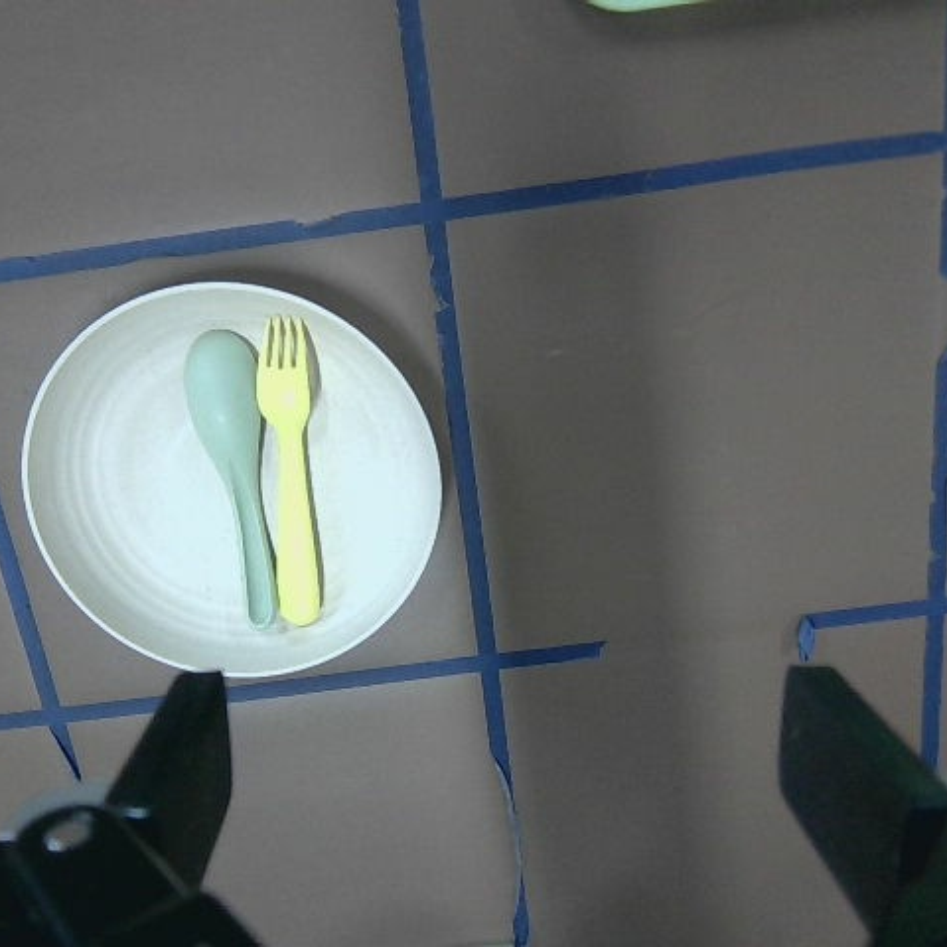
> How far ahead of your fingertips is the fork near (283,365), counting only the way the gripper faces? (in centimetres)
28.4
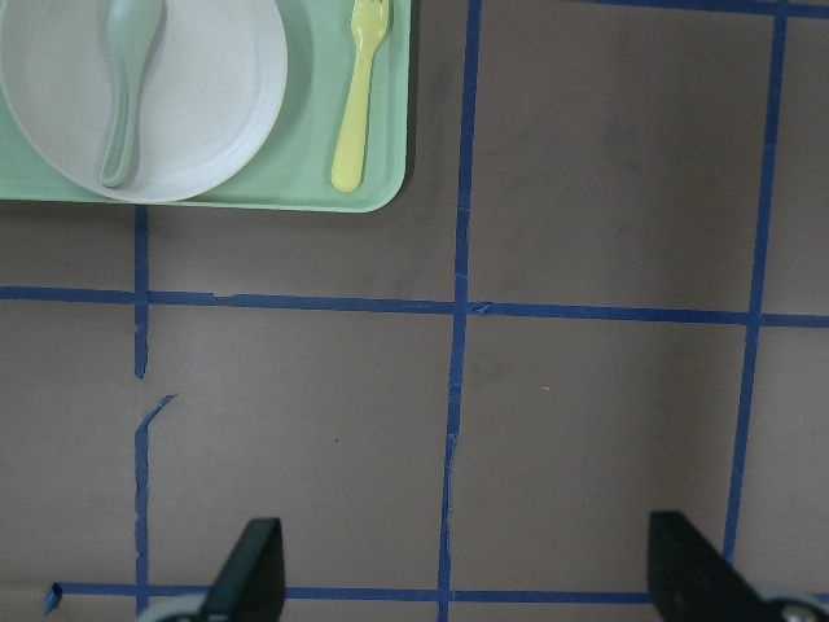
> How far ahead of your fingertips is the tray near (289,174), counting only the way the gripper faces? (in centimetres)
30.7
